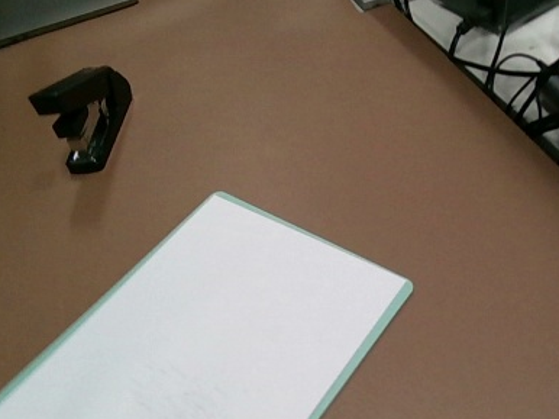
Which side of the black stapler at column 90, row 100 is the clipboard at column 206, row 364 on in the image, left or right?
Options: left | right
right
can you tell me if the black stapler is down or up from the clipboard at column 206, row 364 in the picture?
Options: up | down
up
Is the 16 centimeters finger gap wide enough to fit the black stapler?
Options: No | Yes
Yes
